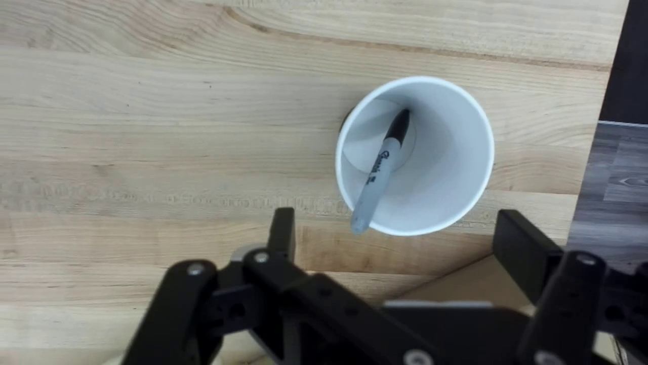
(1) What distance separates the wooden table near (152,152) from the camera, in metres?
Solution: roughly 0.294 metres
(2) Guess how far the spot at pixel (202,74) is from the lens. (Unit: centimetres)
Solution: roughly 28.3 centimetres
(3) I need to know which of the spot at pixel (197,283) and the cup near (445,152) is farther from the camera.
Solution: the cup near (445,152)
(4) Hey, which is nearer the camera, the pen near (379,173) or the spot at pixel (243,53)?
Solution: the pen near (379,173)
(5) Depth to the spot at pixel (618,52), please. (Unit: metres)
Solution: roughly 1.174 metres
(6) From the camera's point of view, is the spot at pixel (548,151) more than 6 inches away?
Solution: yes
